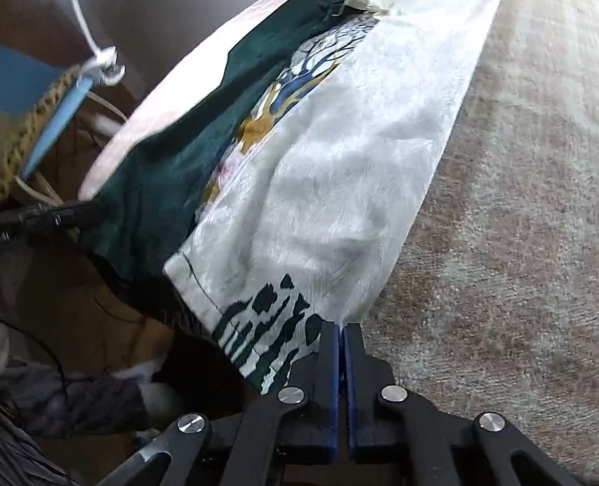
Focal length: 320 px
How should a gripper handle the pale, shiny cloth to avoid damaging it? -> Grip it gently and avoid pulling hard.
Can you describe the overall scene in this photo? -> A dark two-jawed gripper reaches in from the bottom toward the end of a pale, shiny strip of cloth with dark green markings. Other pieces of fabric, including a dark green one and one with a colorful print, lie beside it along the edge of a greyish-brown textured surface. Cables and other items are visible in the dim area to the left.
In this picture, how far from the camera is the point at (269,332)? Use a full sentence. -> The depth of the point at (269,332) is 13 cm.
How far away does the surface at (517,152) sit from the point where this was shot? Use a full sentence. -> The surface at (517,152) lies at roughly 12 cm from the camera.
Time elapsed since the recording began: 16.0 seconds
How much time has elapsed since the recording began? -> 16.0 seconds have elapsed since the recording began.
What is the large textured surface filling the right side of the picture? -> It is a greyish-brown woven fabric surface.
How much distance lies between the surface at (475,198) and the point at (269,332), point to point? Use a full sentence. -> The straight-line distance between the surface at (475,198) and the point at (269,332) is 11 cm.
